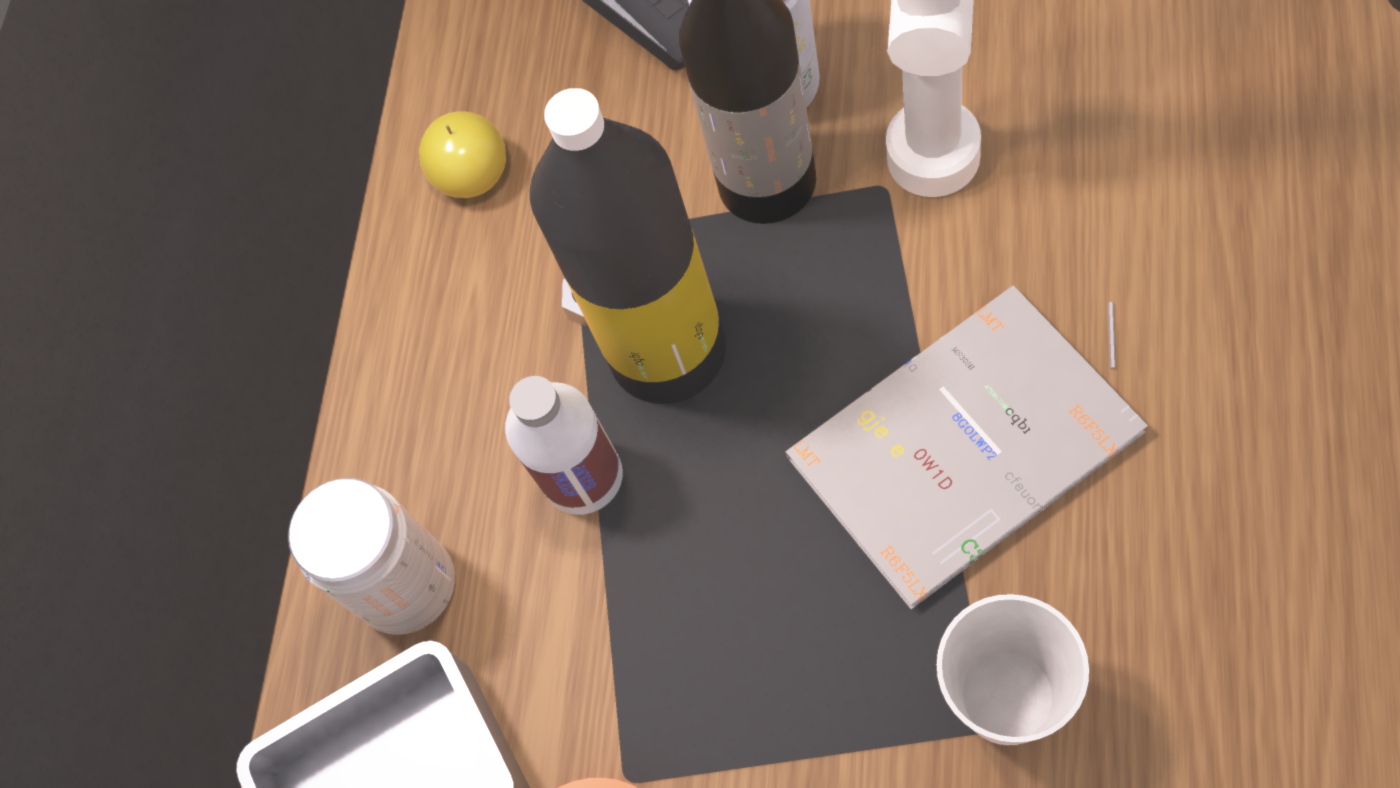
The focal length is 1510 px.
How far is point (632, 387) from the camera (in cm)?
108.0
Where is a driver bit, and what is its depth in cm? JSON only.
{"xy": [1111, 335], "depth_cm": 106.1}
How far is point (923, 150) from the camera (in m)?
1.096
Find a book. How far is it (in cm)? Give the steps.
Location: (964, 445)
Endpoints: (848, 530), (1080, 355)
Size in the image = √((1080 - 848)² + (530 - 355)²) = 291 px
Real size ≈ 20.4 cm
Depth = focal length × real size / size in the image = 1510 × 20.4 / 291 = 105.9 cm
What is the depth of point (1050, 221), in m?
1.107
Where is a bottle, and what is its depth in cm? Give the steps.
Location: (627, 251)
Endpoints: (564, 275), (686, 215)
Size in the image = √((686 - 564)² + (275 - 215)²) = 136 px
Real size ≈ 8.3 cm
Depth = focal length × real size / size in the image = 1510 × 8.3 / 136 = 92.2 cm
